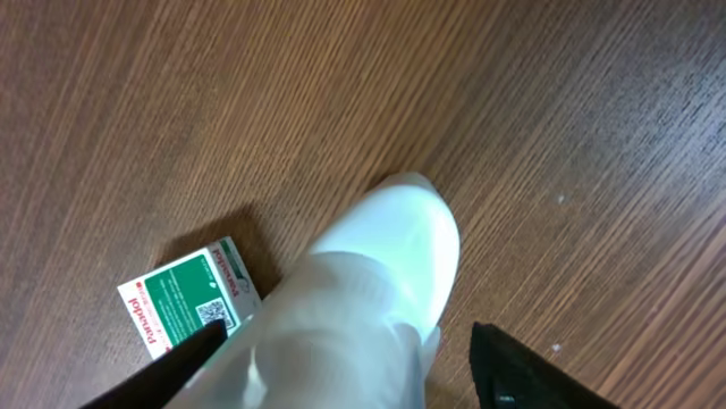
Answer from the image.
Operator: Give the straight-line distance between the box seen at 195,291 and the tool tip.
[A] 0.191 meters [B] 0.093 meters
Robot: B
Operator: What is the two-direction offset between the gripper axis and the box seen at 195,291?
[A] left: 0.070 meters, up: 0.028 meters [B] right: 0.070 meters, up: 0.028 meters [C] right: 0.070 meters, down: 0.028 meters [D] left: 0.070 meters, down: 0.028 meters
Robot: D
